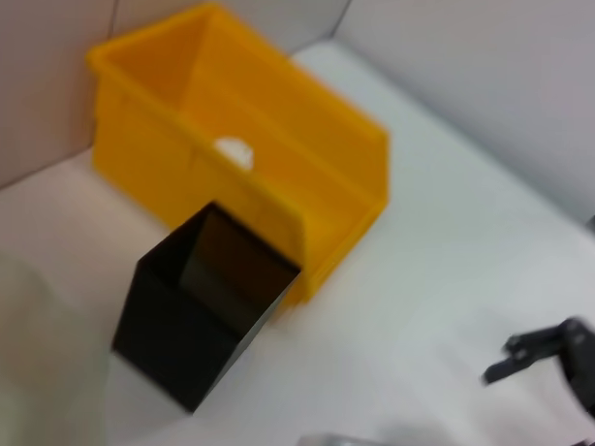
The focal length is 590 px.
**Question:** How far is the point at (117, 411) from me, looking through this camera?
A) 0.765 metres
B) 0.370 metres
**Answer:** B) 0.370 metres

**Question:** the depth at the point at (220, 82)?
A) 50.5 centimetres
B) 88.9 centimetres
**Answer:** A) 50.5 centimetres

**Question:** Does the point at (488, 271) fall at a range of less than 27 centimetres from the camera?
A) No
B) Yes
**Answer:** A) No

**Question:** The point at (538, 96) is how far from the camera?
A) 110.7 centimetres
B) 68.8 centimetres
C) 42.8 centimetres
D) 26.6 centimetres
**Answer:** B) 68.8 centimetres

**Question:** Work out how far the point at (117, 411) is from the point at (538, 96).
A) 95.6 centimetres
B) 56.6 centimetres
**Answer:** B) 56.6 centimetres

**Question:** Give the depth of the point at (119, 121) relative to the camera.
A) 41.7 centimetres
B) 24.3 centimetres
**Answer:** A) 41.7 centimetres

